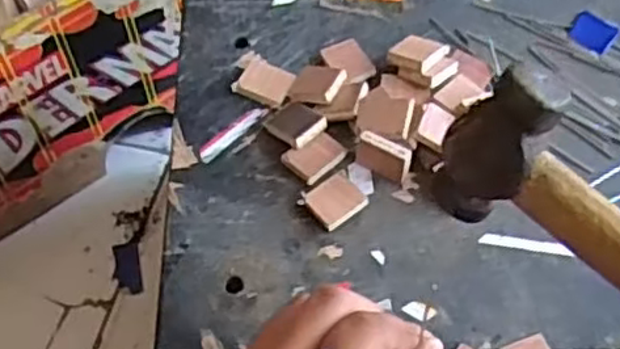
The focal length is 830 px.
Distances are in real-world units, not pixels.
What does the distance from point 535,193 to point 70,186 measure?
0.456m

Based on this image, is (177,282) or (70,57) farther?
(70,57)

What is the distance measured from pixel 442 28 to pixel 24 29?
0.822 ft

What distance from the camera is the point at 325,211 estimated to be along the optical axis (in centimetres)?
37.0

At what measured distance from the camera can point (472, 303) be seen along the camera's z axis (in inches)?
13.81

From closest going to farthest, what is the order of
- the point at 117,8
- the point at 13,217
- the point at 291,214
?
1. the point at 291,214
2. the point at 117,8
3. the point at 13,217

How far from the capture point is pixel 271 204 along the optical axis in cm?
37.8

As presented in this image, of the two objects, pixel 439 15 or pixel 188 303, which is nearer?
pixel 188 303

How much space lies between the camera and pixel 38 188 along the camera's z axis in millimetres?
593

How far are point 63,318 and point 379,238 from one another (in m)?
0.297

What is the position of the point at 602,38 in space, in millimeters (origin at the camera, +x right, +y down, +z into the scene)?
(150, -70, 431)

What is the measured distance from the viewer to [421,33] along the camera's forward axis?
0.439 metres

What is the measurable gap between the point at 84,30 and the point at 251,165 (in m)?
0.210

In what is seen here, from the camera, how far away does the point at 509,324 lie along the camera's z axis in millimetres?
345

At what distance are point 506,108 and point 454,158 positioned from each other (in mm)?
22

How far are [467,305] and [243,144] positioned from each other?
0.424 feet

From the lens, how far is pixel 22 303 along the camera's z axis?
22.75 inches

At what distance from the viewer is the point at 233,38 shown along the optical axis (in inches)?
17.18

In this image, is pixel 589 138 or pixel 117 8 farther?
pixel 117 8

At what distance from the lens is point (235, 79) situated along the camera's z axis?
0.416m

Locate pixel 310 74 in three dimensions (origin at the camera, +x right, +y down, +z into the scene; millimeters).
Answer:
(0, -50, 413)

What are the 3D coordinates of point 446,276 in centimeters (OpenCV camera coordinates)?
(5.9, 4.4, 35.8)

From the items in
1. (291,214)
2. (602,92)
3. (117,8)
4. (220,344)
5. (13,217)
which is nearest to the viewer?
(220,344)
